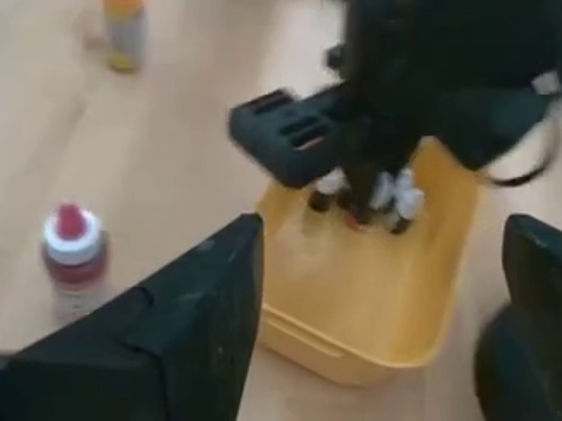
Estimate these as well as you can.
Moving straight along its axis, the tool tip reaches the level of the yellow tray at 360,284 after 0.259 m.
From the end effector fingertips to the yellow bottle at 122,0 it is 0.403 m.
